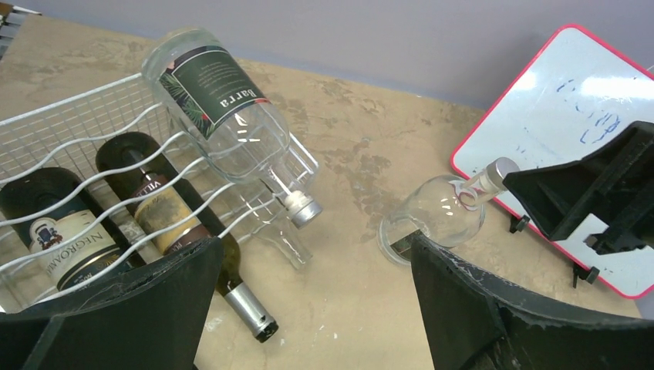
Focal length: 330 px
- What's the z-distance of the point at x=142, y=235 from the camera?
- It's about 407 mm away.
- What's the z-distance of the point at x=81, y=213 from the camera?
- It's about 339 mm away.
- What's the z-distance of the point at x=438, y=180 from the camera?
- It's about 422 mm away.
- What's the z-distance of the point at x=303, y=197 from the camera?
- It's about 335 mm away.
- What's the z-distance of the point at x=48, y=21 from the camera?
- It's about 516 mm away.
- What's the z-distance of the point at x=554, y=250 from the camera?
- It's about 635 mm away.
